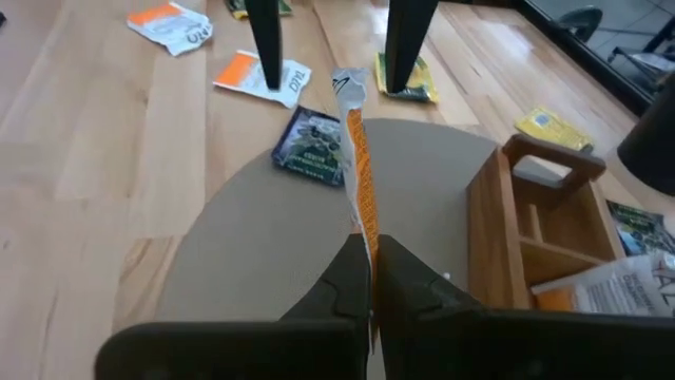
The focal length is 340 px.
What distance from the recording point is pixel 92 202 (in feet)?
0.72

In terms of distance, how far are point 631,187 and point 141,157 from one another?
1.476 feet

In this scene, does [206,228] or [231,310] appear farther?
[206,228]

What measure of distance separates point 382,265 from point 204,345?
0.06 m

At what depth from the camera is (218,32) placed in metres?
0.38

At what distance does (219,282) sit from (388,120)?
21.5 cm

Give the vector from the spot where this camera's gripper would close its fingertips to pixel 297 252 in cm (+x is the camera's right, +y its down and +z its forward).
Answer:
(-3.5, 2.2, 11.6)

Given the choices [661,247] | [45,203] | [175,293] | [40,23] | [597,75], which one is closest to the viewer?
[175,293]

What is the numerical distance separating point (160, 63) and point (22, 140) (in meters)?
0.13

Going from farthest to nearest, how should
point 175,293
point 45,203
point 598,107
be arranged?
point 598,107 → point 45,203 → point 175,293

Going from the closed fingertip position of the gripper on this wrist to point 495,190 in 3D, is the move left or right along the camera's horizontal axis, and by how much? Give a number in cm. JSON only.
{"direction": "right", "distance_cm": 10.0}

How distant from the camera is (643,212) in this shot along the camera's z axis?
0.31m

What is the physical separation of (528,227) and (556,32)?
0.44 metres

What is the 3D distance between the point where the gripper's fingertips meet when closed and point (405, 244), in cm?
14.3

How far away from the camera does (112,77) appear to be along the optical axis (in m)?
0.30

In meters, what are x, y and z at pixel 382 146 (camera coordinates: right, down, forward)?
(0.042, -0.041, 0.307)

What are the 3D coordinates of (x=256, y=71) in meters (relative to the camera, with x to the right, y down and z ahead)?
(-0.077, -0.118, 0.336)

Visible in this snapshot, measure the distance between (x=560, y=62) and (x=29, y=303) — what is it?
640 mm

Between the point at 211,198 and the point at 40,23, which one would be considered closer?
the point at 211,198

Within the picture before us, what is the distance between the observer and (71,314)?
0.583 feet

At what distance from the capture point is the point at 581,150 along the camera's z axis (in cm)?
36.1

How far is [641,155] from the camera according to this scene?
0.34 meters

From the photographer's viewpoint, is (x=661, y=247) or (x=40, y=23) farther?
(x=40, y=23)

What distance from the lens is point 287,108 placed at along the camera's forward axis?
31.6cm

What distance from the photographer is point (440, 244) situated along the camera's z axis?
0.25 meters

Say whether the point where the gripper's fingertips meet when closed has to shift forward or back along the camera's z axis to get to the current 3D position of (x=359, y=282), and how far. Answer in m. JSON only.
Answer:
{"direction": "back", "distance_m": 0.037}

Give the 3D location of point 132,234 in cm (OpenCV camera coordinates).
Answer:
(-12.6, 2.7, 21.1)
